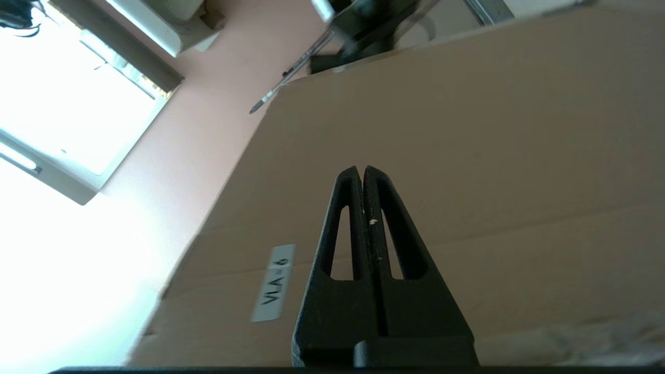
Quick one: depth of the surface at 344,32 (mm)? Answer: It's 447 mm away.
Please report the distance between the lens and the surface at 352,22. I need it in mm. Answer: The camera is 445 mm from the surface at 352,22.
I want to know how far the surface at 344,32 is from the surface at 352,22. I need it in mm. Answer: About 17 mm, straight-line.
